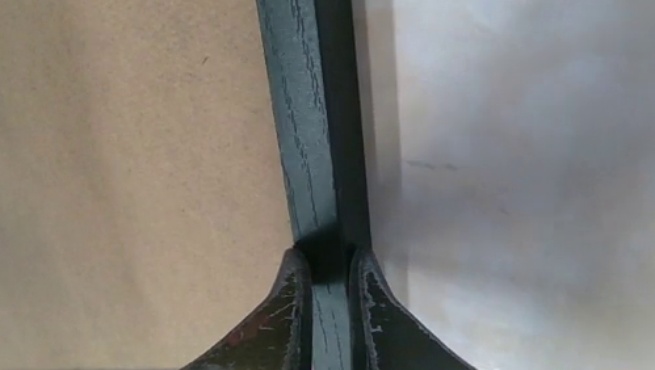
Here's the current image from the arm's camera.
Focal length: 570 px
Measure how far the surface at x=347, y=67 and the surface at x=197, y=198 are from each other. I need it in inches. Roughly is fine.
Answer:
approximately 3 inches
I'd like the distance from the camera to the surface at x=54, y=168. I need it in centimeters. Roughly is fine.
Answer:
approximately 20 centimeters
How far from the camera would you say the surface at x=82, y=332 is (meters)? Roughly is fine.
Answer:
approximately 0.25 meters
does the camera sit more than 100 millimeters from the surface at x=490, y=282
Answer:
yep
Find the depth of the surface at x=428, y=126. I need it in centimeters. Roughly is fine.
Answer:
approximately 13 centimeters
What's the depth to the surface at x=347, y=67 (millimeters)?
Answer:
approximately 125 millimeters
